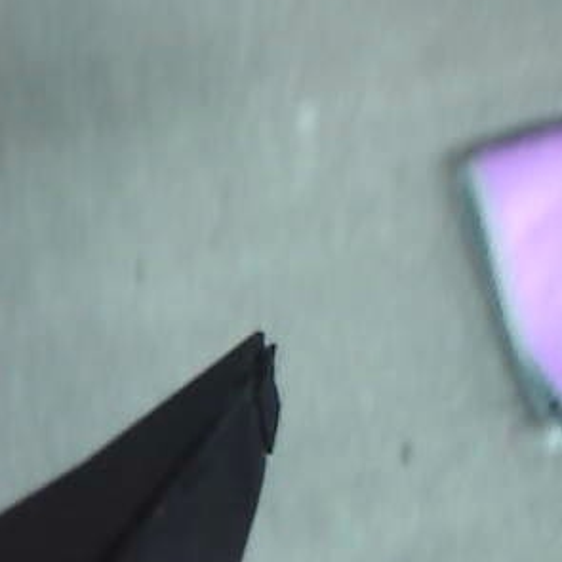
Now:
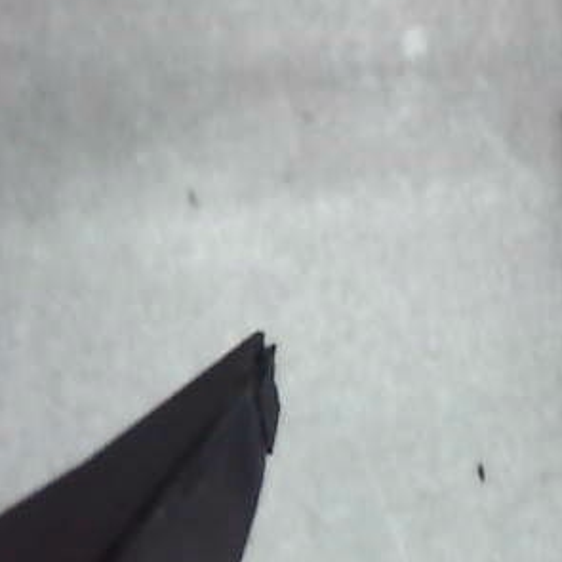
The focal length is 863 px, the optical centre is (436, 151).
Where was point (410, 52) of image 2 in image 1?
[304, 127]
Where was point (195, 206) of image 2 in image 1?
[143, 274]
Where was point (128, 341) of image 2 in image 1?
[104, 389]
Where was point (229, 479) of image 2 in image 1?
on the gripper
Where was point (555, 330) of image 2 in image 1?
[452, 331]
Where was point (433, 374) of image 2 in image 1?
[355, 381]
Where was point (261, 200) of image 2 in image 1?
[197, 262]
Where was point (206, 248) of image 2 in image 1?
[157, 306]
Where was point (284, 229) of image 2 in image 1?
[218, 282]
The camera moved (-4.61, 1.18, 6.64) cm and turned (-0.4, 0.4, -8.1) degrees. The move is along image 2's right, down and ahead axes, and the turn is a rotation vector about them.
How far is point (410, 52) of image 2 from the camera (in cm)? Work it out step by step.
In image 1: (304, 127)
Lens distortion: small
Without the rotation = (304, 127) rotated by (0.4, -0.4, 8.1) degrees = (303, 102)
Parallax in x = 303 - 410 = -107 px
Pixels from centre = 303 - 436 = -133 px
Depth = (focal length * move right - pixels from centre * move ahead) / parallax = (863 * (-4.61) - (-133) * 6.64) / (-107) = (-3978.43 - (-883.12)) / (-107) = -3095.31 / (-107) = 28.9 cm
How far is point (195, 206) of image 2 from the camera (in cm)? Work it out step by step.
In image 1: (143, 274)
Lens distortion: small
Without the rotation = (143, 274) rotated by (0.4, -0.4, 8.1) degrees = (122, 225)
Parallax in x = 122 - 195 = -73 px
Pixels from centre = 122 - 436 = -314 px
Depth = (focal length * move right - pixels from centre * move ahead) / parallax = (863 * (-4.61) - (-314) * 6.64) / (-73) = (-3978.43 - (-2084.96)) / (-73) = -1893.47 / (-73) = 25.9 cm
